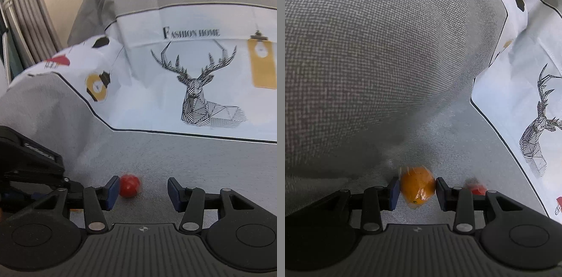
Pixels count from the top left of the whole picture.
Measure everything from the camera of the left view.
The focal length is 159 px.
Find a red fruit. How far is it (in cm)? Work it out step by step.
Pixel: (130, 185)
Opposite edges: (130, 173), (130, 197)
Apparent size = 197 - 173 = 24 px
Actual size ≈ 3.1 cm
Distance from the camera = focal length · actual size / apparent size = 159 · 3.1 / 24 = 20.5 cm
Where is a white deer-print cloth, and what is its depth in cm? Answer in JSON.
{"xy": [205, 85], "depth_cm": 29.4}
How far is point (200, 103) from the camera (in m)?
0.293
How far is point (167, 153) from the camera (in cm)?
24.4
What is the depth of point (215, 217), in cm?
14.6
